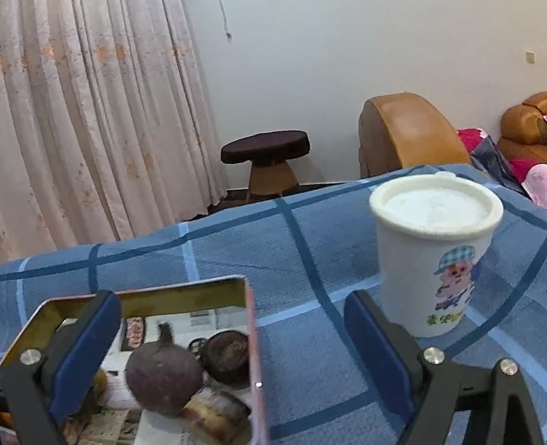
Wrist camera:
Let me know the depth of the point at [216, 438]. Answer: 126 mm
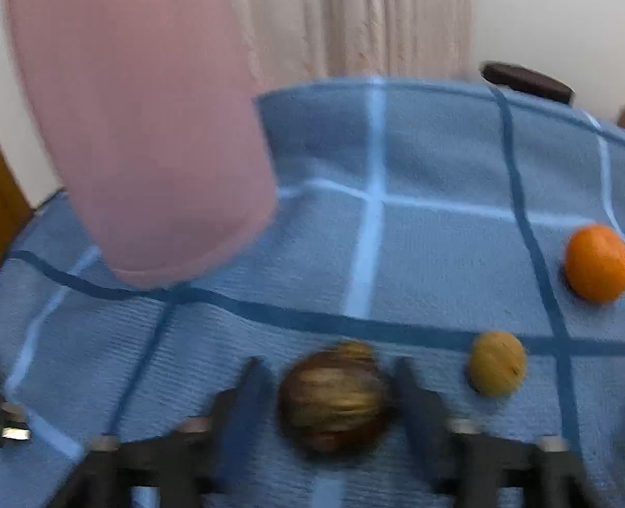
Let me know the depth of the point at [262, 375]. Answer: 104 mm
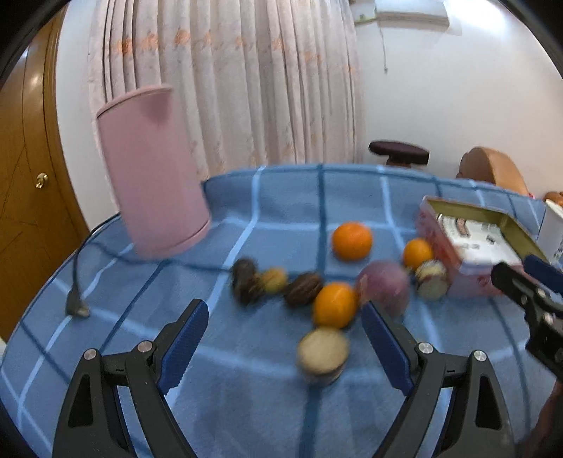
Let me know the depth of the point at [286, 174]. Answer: 341 mm
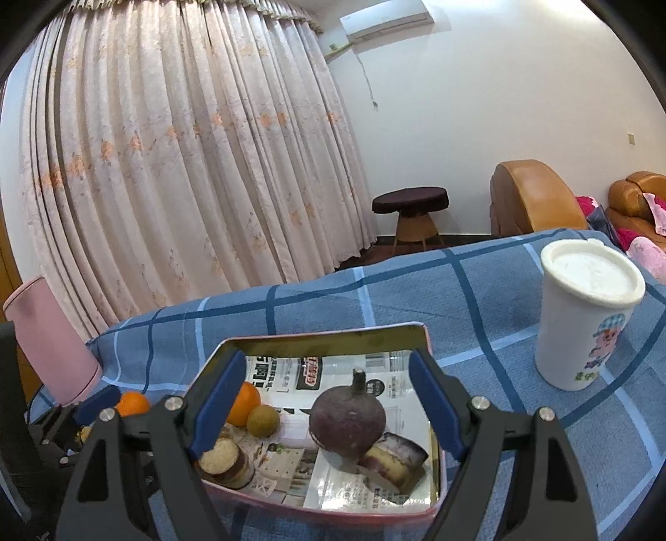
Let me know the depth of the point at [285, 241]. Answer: 1540 mm
